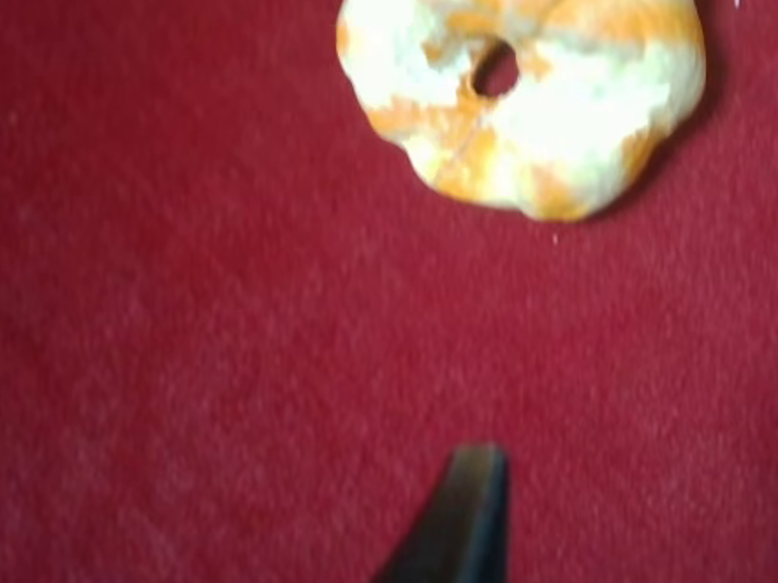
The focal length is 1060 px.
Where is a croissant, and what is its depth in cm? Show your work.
Pixel: (523, 34)
Edge pixels: (352, 83), (697, 15)
Size in the image = sqrt((697 - 352)**2 + (83 - 15)**2) = 352 px
Actual size ~ 10.2 cm
Depth = focal length * actual size / size in the image = 1060 * 10.2 / 352 = 30.7 cm
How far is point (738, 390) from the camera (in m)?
0.311
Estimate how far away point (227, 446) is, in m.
0.310
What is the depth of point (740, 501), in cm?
30.5
